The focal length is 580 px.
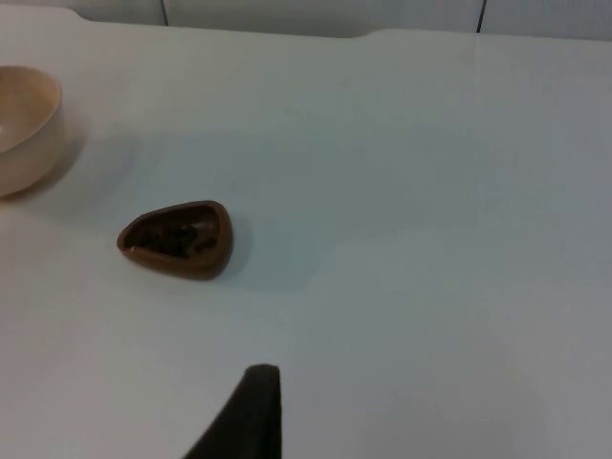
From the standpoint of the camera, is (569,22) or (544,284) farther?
(569,22)

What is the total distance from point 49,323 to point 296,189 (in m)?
0.240

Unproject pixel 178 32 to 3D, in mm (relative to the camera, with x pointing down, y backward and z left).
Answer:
(-267, -732, 158)

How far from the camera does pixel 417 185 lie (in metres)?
0.547

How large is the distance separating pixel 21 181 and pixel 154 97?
0.198 m

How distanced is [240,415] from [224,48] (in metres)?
0.672

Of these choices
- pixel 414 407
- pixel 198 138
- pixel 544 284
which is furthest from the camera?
pixel 198 138

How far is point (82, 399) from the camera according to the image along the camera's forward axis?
0.417 meters

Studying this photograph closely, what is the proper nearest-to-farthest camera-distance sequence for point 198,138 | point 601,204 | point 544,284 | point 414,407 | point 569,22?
point 414,407 → point 544,284 → point 601,204 → point 198,138 → point 569,22

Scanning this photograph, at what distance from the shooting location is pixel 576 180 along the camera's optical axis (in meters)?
0.546

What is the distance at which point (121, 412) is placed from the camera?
41.0 cm

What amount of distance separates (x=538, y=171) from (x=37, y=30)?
24.46 inches

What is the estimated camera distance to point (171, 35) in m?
0.726

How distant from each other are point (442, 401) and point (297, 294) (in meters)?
0.138

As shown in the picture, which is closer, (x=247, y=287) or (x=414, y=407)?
(x=414, y=407)

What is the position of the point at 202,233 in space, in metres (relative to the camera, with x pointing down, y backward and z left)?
(-0.011, -0.510, 0.090)

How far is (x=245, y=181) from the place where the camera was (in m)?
0.557

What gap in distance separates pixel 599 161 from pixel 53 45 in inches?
24.77

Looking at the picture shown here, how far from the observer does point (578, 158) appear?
1.853ft

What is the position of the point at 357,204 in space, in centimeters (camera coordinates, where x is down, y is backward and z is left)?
(-3.9, -53.3, -4.8)

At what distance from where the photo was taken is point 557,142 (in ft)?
1.903

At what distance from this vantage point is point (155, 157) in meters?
0.581

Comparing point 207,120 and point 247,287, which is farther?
point 207,120
